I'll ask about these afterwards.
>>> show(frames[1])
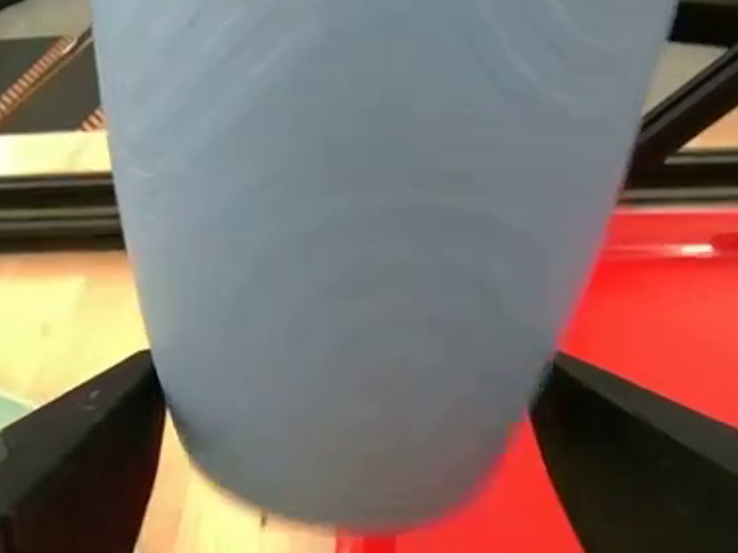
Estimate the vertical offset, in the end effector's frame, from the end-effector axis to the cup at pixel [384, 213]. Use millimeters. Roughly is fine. Should be 38 millimetres up.
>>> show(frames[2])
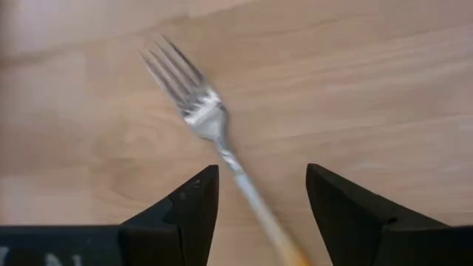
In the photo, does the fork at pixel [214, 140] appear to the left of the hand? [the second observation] yes
